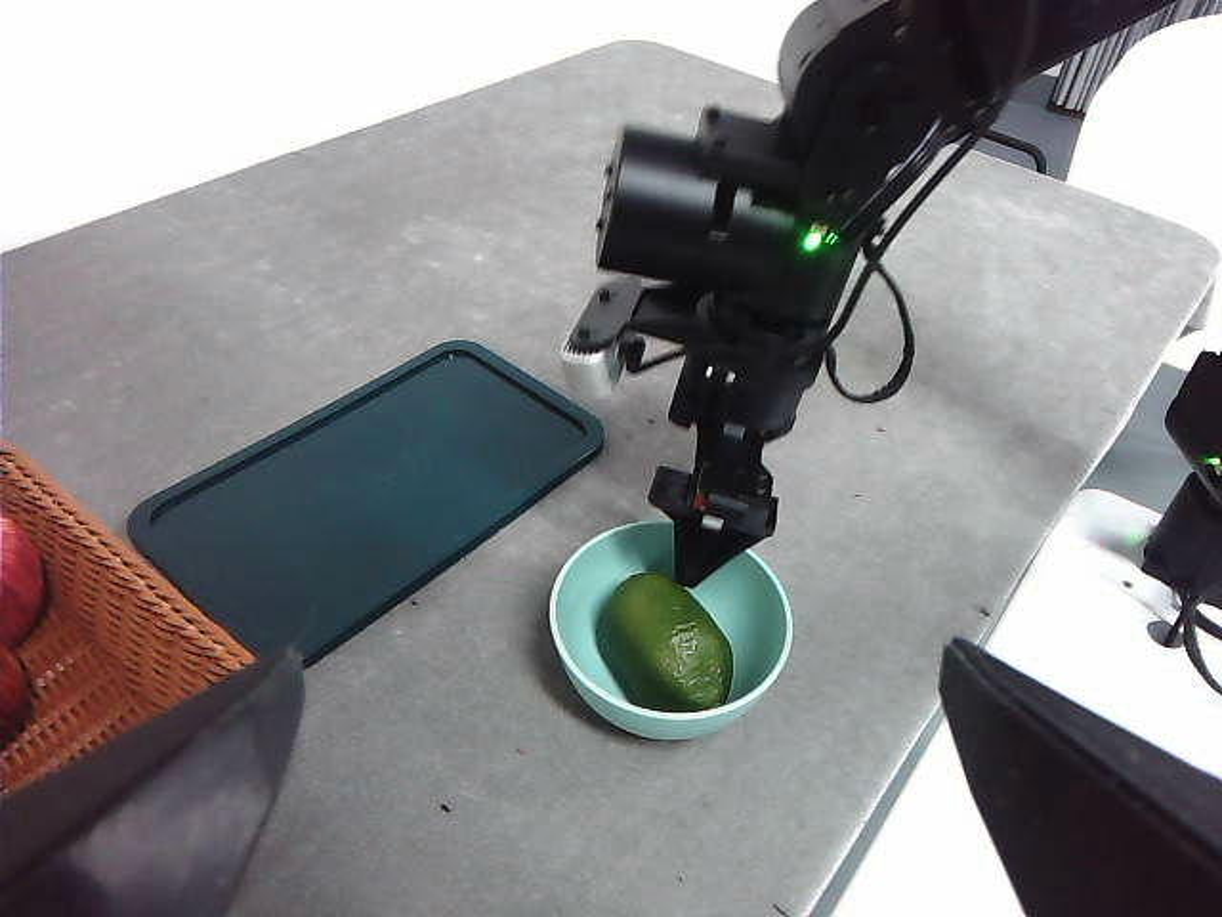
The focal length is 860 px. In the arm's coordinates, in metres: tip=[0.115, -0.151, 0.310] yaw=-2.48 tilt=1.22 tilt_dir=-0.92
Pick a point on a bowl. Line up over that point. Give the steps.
Bowl: at (745, 600)
Spot straight below the gripper: below the picture
Error right in the picture ≈ 0.071 m
Error up in the picture ≈ 0.234 m
Picture right, in the arm's axes = (cos(yaw), sin(yaw)) = (cos(-2.48), sin(-2.48)) = (-0.789, -0.614)
Picture up, in the arm's axes = (-sin(yaw), cos(yaw)) = (0.614, -0.789)
Move = error right × picture right + error up × picture up = 0.071 × (-0.789, -0.614) + 0.234 × (0.614, -0.789) = (0.088, -0.228) m
New position = tip + move = (0.115, -0.151) + (0.088, -0.228) = (0.203, -0.379) m
Distance to move = √(0.088² + (-0.228)²) = 0.244 m
Lined up to begin with (within 0.02 m)? 0.244 ≥ 0.02, so no
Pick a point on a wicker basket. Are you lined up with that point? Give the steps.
Wicker basket: at (121, 648)
Spot straight below the gripper: below the picture
Error right in the picture ≈ -0.244 m
Error up in the picture ≈ 0.194 m
Picture right, in the arm's axes = (cos(yaw), sin(yaw)) = (cos(-2.48), sin(-2.48)) = (-0.789, -0.614)
Picture up, in the arm's axes = (-sin(yaw), cos(yaw)) = (0.614, -0.789)
Move = error right × picture right + error up × picture up = -0.244 × (-0.789, -0.614) + 0.194 × (0.614, -0.789) = (0.312, -0.003) m
New position = tip + move = (0.115, -0.151) + (0.312, -0.003) = (0.427, -0.154) m
Distance to move = √(0.312² + (-0.003)²) = 0.312 m
Lined up (within 0.02 m)? 0.312 ≥ 0.02, so no
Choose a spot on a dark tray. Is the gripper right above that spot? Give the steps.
Dark tray: at (308, 533)
Spot straight below the gripper: below the picture
Error right in the picture ≈ -0.186 m
Error up in the picture ≈ 0.297 m
Picture right, in the arm's axes = (cos(yaw), sin(yaw)) = (cos(-2.48), sin(-2.48)) = (-0.789, -0.614)
Picture up, in the arm's axes = (-sin(yaw), cos(yaw)) = (0.614, -0.789)
Move = error right × picture right + error up × picture up = -0.186 × (-0.789, -0.614) + 0.297 × (0.614, -0.789) = (0.329, -0.120) m
New position = tip + move = (0.115, -0.151) + (0.329, -0.120) = (0.444, -0.271) m
Distance to move = √(0.329² + (-0.120)²) = 0.350 m
Lined up (within 0.02 m)? 0.350 ≥ 0.02, so no
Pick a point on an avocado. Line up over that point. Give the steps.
Avocado: at (669, 654)
Spot straight below the gripper: below the picture
Error right in the picture ≈ 0.028 m
Error up in the picture ≈ 0.196 m
Picture right, in the arm's axes = (cos(yaw), sin(yaw)) = (cos(-2.48), sin(-2.48)) = (-0.789, -0.614)
Picture up, in the arm's axes = (-sin(yaw), cos(yaw)) = (0.614, -0.789)
Move = error right × picture right + error up × picture up = 0.028 × (-0.789, -0.614) + 0.196 × (0.614, -0.789) = (0.098, -0.172) m
New position = tip + move = (0.115, -0.151) + (0.098, -0.172) = (0.213, -0.323) m
Distance to move = √(0.098² + (-0.172)²) = 0.198 m
Lined up to begin with (within 0.02 m)? 0.198 ≥ 0.02, so no
